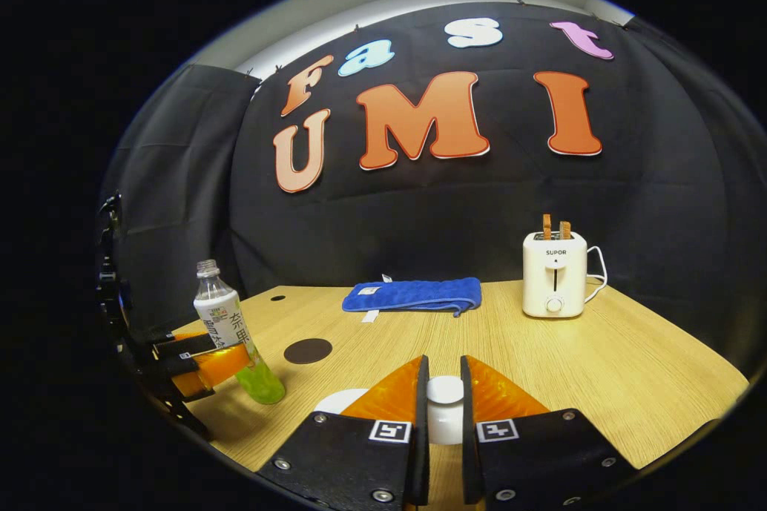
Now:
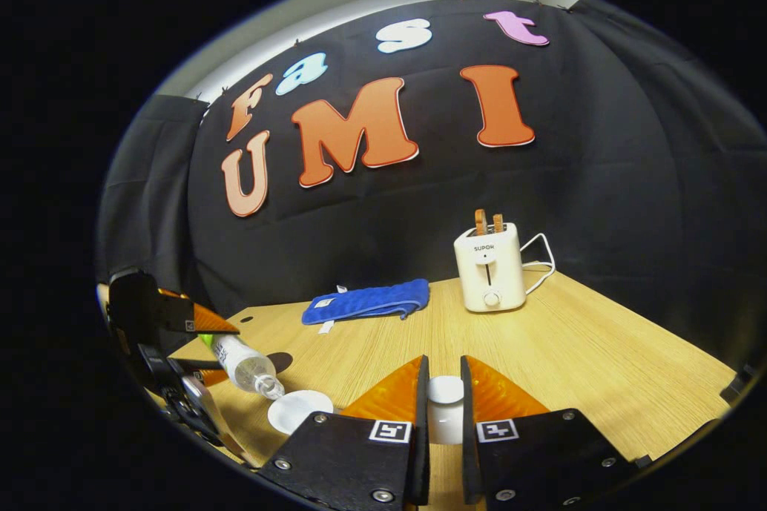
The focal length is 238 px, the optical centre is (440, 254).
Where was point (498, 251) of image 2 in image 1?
[569, 257]
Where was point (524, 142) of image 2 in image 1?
[591, 153]
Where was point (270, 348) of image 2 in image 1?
[304, 333]
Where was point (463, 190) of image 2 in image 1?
[528, 193]
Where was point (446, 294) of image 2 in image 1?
[498, 295]
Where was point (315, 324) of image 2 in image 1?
[358, 312]
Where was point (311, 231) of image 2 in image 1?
[365, 216]
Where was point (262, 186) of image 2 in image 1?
[317, 164]
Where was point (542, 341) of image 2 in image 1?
[602, 350]
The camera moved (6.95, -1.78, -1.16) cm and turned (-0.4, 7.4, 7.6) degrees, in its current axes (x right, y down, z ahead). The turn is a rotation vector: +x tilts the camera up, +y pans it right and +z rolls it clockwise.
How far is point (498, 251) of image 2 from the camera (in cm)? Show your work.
Same point in image 1: (569, 257)
Lens distortion: too large to triangulate
Depth ≈ 40.0 cm
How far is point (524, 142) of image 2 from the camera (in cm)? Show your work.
Same point in image 1: (591, 153)
Lens distortion: too large to triangulate
Depth ≈ 54.2 cm
